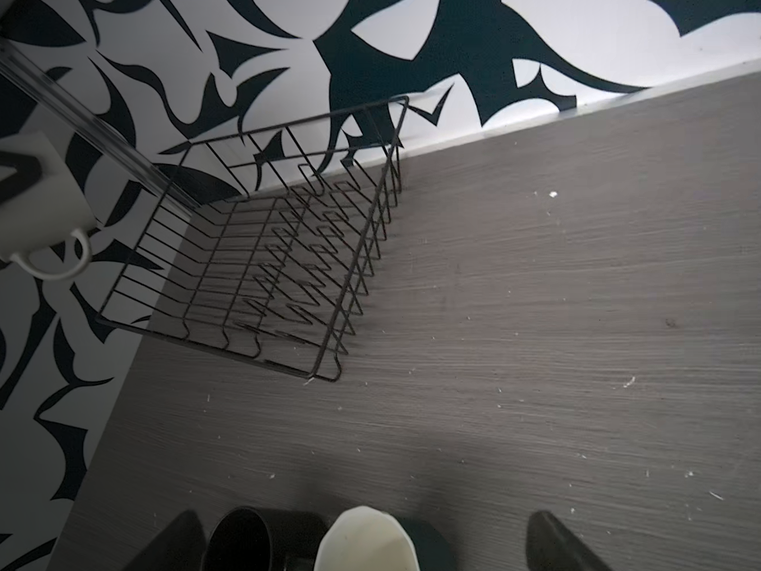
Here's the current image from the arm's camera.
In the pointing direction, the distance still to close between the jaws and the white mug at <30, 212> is 24 cm.
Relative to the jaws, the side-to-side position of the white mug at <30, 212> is 28 cm left.
